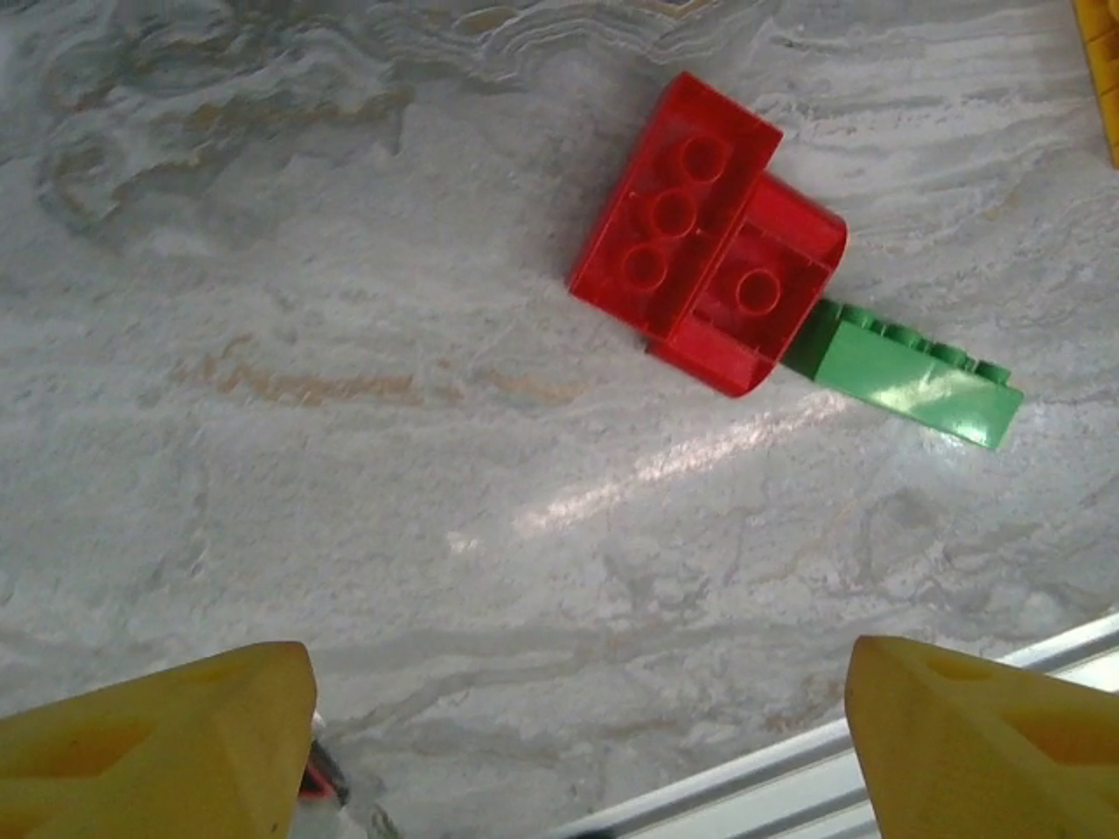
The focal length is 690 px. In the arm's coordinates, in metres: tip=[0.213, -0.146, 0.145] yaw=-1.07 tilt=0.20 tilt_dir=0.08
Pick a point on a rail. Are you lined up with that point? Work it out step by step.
Rail: at (770, 769)
Spot straight below the gripper: (543, 422)
Error right in the image ≈ 0.088 m
Error up in the image ≈ -0.150 m
Image right, in the arm's axes = (cos(yaw), sin(yaw)) = (cos(-1.07), sin(-1.07)) = (0.480, -0.877)
Image up, in the arm's axes = (-sin(yaw), cos(yaw)) = (0.877, 0.480)
Move = error right * image right + error up * image up = 0.088 * (0.480, -0.877) + (-0.150) * (0.877, 0.480) = (-0.089, -0.149) m
Goal = tip + move = (0.213, -0.146) + (-0.089, -0.149) = (0.124, -0.295) m
Distance to move = sqrt((-0.089)^2 + (-0.149)^2) = 0.174 m
Lined up (within 0.02 m)? 0.174 >= 0.02, so no
